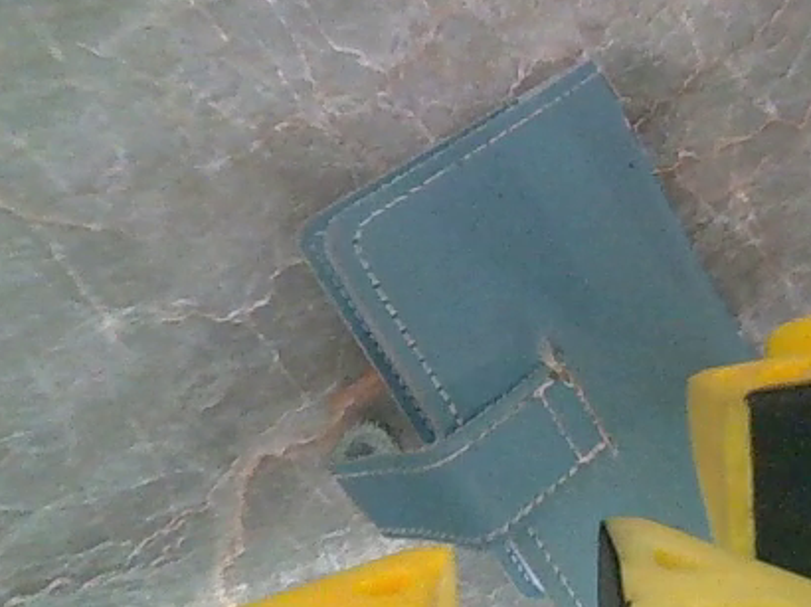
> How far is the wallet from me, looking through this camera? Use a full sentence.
In this image, the depth of the wallet is roughly 141 millimetres.
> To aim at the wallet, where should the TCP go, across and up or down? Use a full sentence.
Before approaching the wallet, the arm must first move 1 millimetre to the right and 5 millimetres up.
